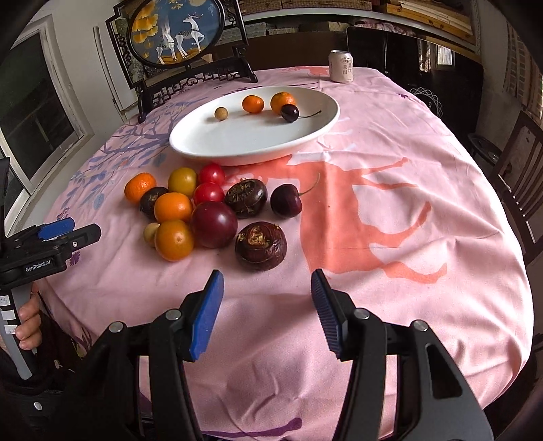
Q1. Jaw opening for the brown wrinkly fruit?
1) 3.8 centimeters
2) 8.1 centimeters
A1. 1) 3.8 centimeters

Q2. What's the distance from my viewpoint to the can?
1) 73.6 centimeters
2) 39.6 centimeters
A2. 2) 39.6 centimeters

